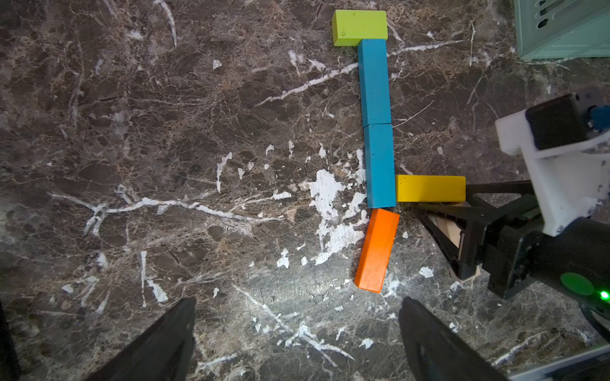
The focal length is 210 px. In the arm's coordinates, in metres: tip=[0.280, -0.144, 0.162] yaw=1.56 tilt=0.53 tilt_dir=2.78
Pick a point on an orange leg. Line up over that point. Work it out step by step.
Orange leg: at (377, 250)
Where the gripper would land: (273, 241)
Gap right in the image ≈ 0.121 m
Gap up in the image ≈ -0.013 m
Image right, in the arm's axes = (cos(yaw), sin(yaw)) = (cos(1.56), sin(1.56)) = (0.011, 1.000)
Image up, in the arm's axes = (-sin(yaw), cos(yaw)) = (-1.000, 0.011)
Move = gap right · image right + gap up · image up = 0.121 · (0.011, 1.000) + (-0.013) · (-1.000, 0.011) = (0.014, 0.121) m
New position = tip + move = (0.280, -0.144) + (0.014, 0.121) = (0.294, -0.023) m
Distance to move = √(0.014² + 0.121²) = 0.122 m
Already lined up (within 0.02 m)? 0.122 ≥ 0.02, so no
